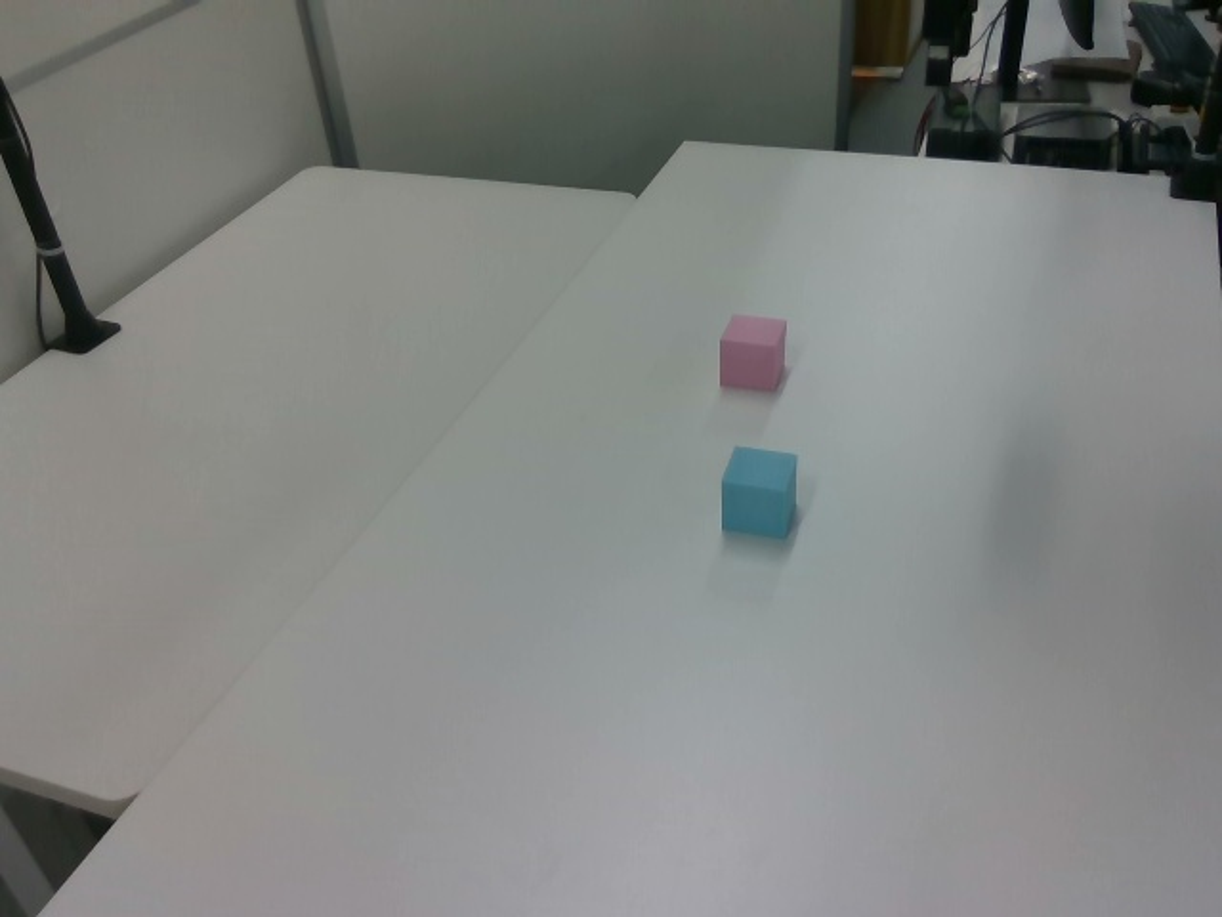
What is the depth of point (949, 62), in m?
1.007
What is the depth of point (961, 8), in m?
0.988
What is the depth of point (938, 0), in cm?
96.3
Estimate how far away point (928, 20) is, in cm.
97.3
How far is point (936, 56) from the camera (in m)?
1.004
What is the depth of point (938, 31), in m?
0.976
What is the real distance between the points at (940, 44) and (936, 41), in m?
0.014
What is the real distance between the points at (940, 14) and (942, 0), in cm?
3.6
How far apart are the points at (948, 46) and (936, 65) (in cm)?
1.8
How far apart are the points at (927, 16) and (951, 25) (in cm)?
2.2
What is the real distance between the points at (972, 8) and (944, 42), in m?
0.107
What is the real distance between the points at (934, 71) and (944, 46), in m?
0.023
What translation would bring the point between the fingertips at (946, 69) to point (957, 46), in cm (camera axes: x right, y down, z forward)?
1.8, -3.0, 2.7
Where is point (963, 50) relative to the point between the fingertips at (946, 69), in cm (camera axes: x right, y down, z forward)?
2.4, -2.7, 2.7
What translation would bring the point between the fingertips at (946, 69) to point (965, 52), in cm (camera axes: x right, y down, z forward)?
2.6, -2.5, 2.7
